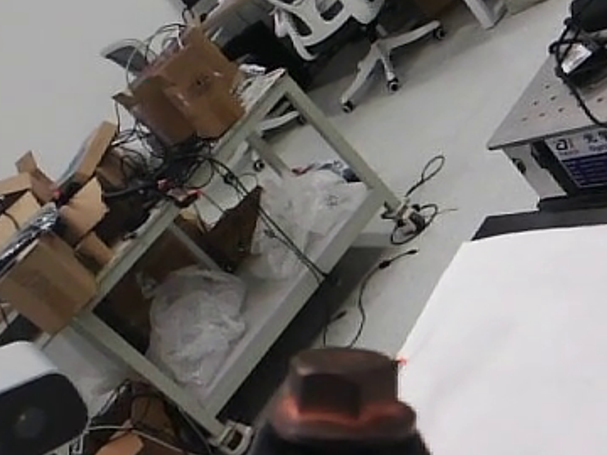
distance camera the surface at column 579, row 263 Estimated at 71.7 cm.
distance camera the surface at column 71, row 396 Estimated at 19.0 cm.
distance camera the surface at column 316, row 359 Estimated at 11.0 cm.
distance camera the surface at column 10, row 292 Estimated at 218.0 cm.
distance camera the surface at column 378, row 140 Estimated at 363.0 cm.
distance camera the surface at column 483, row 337 Estimated at 73.9 cm.
